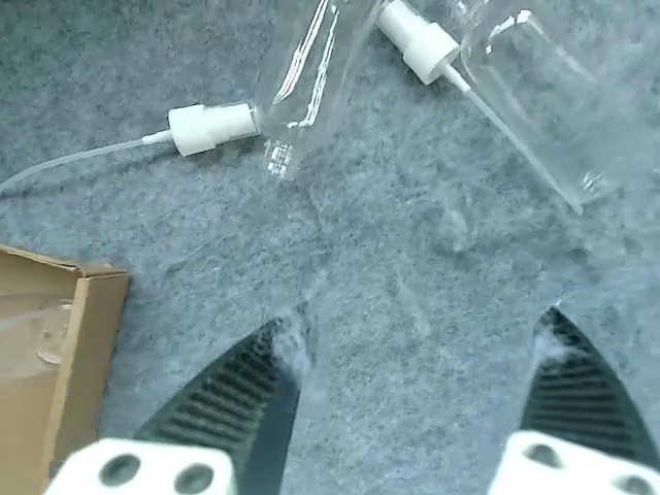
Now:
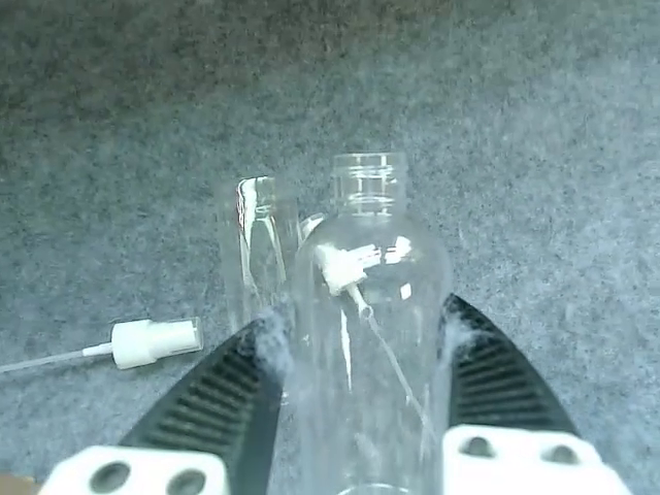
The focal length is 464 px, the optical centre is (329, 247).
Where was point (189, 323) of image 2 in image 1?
[245, 106]
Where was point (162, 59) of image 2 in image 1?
out of view
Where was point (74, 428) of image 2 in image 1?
[143, 220]
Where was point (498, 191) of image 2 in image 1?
out of view
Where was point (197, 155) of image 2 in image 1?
out of view
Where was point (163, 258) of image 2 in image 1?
[211, 48]
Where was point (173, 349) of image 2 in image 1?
[232, 134]
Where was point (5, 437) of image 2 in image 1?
[79, 231]
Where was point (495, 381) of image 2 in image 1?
on the gripper
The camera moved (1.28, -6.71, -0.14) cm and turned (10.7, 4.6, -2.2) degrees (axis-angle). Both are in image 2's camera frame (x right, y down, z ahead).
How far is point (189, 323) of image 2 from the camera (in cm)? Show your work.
Same point in image 1: (245, 106)
Lens distortion: small
With the camera's turn undone = (245, 106) rotated by (-10.7, -4.6, 2.2) degrees = (214, 191)
Shift in y = 191 - 323 = -132 px
Pixels from centre = 191 - 247 = -56 px
Depth = (focal length · move down - pixels from centre · move ahead) / shift = (464 · (-6.71) - (-56) · (-0.14)) / (-132) = (-3113.44 - 7.84) / (-132) = -3121.28 / (-132) = 23.6 cm
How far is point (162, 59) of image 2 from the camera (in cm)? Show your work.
Same point in image 1: out of view, so can't triangulate
Depth by eye ≈ 28.0 cm
